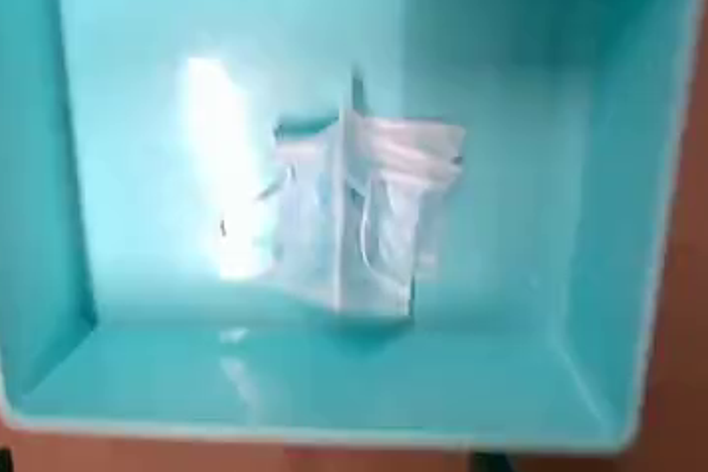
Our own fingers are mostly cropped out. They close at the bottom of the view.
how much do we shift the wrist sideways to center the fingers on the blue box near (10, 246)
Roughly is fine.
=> left by 6 inches
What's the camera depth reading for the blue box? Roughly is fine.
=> 16 inches
